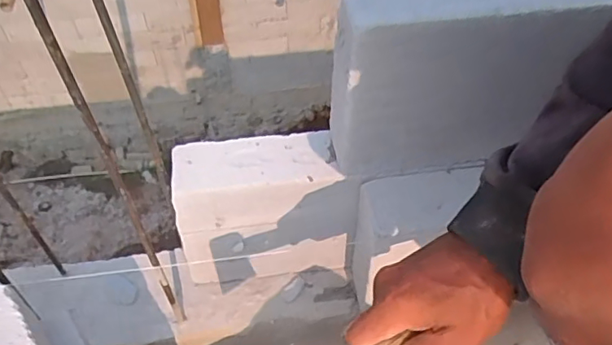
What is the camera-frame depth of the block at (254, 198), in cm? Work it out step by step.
Edge pixels: (173, 205), (357, 205)
Actual size across the line of sight ≈ 22.9 cm
Apparent size = 357 - 173 = 184 px
Focal length ≈ 550 px
Distance from the camera = focal length × actual size / apparent size = 550 × 22.9 / 184 = 68.5 cm
